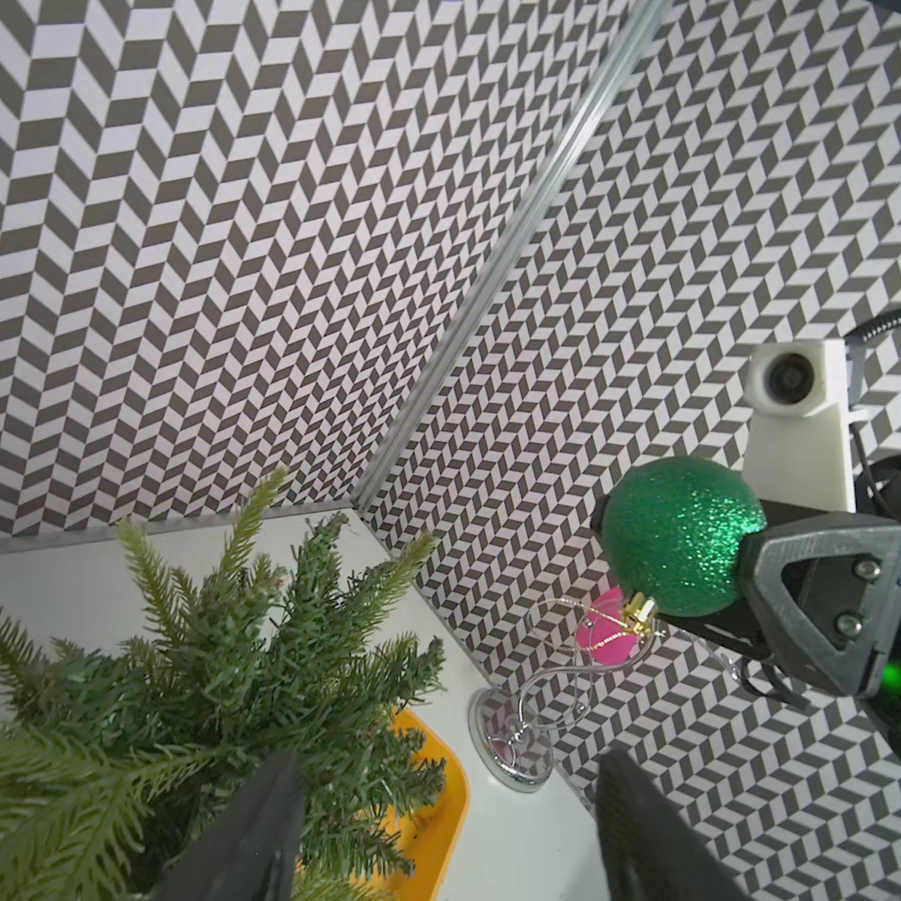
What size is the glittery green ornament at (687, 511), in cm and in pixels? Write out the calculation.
Physical size ≈ 5.2 cm
Endpoints: (656, 599), (706, 459)
Size in pixels = √((706 - 656)² + (599 - 459)²) = 149 px
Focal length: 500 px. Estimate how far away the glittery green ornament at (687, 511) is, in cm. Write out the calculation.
Depth = focal length × physical size / size in pixels = 500 × 5.2 / 149 = 17.4 cm
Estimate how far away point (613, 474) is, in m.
0.75
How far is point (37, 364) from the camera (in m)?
0.46
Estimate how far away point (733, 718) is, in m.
0.69
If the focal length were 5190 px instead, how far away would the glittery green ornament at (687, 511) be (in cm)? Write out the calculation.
Depth = focal length × physical size / size in pixels = 5190 × 5.2 / 149 = 181.1 cm
